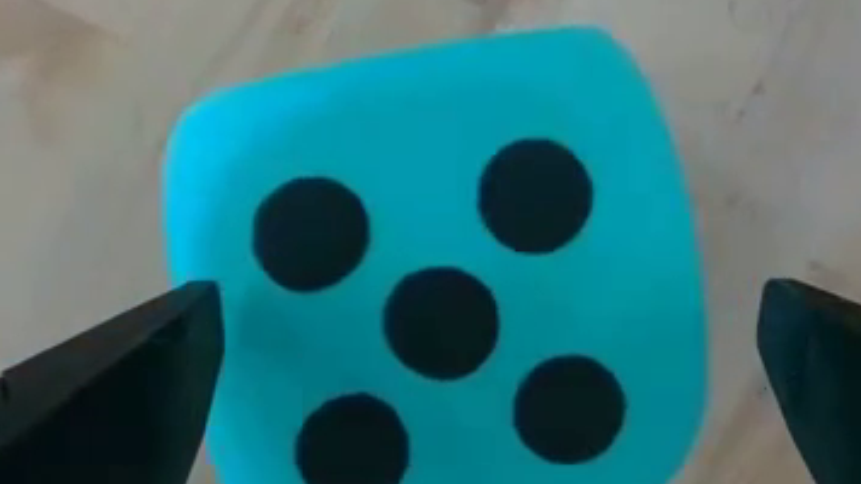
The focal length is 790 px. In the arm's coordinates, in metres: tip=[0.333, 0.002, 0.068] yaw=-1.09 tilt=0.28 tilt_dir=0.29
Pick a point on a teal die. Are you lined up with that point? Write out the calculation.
Teal die: at (438, 298)
Going straight down, the gripper lands at: (495, 304)
Error right in the picture: about -0.008 m
Error up in the picture: about 0.001 m
Picture right, in the arm's axes = (cos(yaw), sin(yaw)) = (cos(-1.09), sin(-1.09)) = (0.462, -0.887)
Picture up, in the arm's axes = (-sin(yaw), cos(yaw)) = (0.887, 0.462)
Move = error right * picture right + error up * picture up = -0.008 * (0.462, -0.887) + 0.001 * (0.887, 0.462) = (-0.003, 0.008) m
Goal = tip + move = (0.333, 0.002) + (-0.003, 0.008) = (0.330, 0.010) m
Distance to move = sqrt((-0.003)^2 + 0.008^2) = 0.009 m
Lined up (within 0.02 m)? 0.009 < 0.02, so yes
